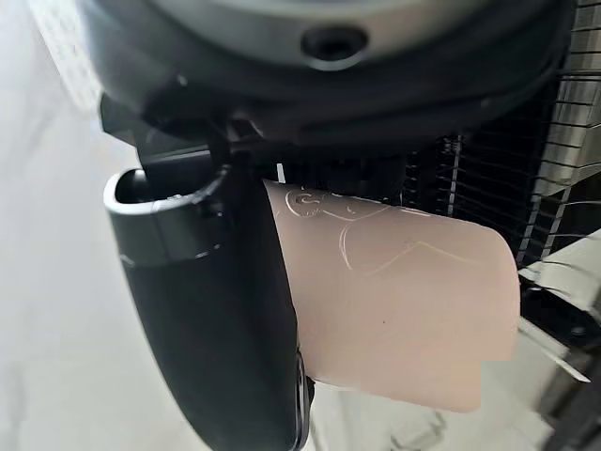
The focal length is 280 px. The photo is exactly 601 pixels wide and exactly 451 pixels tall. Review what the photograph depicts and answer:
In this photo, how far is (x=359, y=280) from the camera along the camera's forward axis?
90mm

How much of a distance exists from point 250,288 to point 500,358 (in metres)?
0.08

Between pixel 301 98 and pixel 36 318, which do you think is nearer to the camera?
pixel 301 98

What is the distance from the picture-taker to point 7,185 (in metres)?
0.39

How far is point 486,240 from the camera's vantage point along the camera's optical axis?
0.10 m

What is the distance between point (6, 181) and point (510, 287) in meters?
0.58

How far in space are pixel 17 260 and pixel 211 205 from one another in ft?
1.78

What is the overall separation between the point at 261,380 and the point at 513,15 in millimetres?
84

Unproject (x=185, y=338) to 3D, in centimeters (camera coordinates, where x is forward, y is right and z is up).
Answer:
(6.1, -2.5, -2.2)

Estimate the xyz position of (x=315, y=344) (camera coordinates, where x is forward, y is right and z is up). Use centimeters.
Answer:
(9.1, 0.5, -3.5)

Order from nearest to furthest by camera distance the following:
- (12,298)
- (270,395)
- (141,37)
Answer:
(141,37) → (270,395) → (12,298)

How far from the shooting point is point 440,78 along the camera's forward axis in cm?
4.7

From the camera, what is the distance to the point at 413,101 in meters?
0.05

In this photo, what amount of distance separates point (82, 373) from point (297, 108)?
632 mm

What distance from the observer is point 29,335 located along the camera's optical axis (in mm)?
439

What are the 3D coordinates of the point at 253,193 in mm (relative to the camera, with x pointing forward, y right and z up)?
(63, -10, 9)

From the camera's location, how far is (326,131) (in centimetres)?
5.7

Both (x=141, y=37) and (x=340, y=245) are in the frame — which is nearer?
(x=141, y=37)

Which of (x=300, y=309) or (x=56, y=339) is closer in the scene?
(x=300, y=309)

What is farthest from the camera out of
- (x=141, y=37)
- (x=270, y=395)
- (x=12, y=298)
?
(x=12, y=298)

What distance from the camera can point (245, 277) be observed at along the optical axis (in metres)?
0.06

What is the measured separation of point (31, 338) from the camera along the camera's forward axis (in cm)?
44.2
